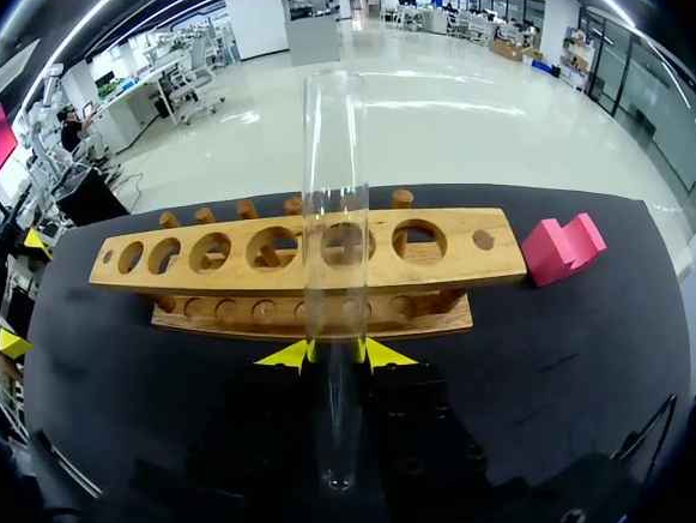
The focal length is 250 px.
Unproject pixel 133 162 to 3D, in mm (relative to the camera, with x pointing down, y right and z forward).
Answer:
(-1042, -2333, 1851)

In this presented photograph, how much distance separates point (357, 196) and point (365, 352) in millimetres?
58

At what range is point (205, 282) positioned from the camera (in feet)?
0.304

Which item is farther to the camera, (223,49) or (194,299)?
(223,49)

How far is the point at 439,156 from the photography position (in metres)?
1.507

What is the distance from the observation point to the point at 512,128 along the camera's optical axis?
68.28 inches

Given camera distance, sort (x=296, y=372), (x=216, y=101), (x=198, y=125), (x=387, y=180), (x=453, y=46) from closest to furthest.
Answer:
(x=296, y=372) → (x=387, y=180) → (x=198, y=125) → (x=216, y=101) → (x=453, y=46)

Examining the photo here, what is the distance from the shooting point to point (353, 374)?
0.284 ft

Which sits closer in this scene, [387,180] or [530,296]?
[530,296]

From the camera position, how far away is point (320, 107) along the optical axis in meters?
0.078

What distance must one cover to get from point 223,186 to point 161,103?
246.9cm

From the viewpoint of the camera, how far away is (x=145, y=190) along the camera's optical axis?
1.544 metres

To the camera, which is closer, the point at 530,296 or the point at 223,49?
the point at 530,296

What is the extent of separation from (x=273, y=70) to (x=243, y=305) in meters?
3.883

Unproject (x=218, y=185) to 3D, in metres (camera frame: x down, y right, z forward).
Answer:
(-0.494, -0.851, 1.459)

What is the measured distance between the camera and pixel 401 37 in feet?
11.047

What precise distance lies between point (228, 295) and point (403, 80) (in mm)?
2983

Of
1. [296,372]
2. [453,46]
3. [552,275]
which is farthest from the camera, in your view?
[453,46]

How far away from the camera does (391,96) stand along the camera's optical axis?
78.69 inches

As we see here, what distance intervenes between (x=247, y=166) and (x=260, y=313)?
5.442ft

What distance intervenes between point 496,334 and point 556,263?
0.072 meters

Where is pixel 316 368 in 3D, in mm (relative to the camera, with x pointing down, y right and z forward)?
(40, -11, 87)

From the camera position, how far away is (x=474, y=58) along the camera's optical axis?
291.4 cm
